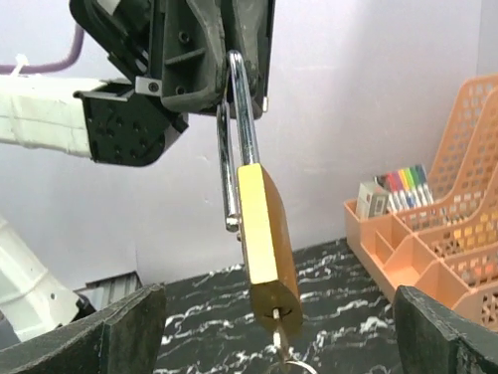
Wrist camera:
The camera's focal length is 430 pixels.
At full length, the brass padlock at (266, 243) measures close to 5 centimetres.
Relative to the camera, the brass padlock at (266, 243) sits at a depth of 14 centimetres.
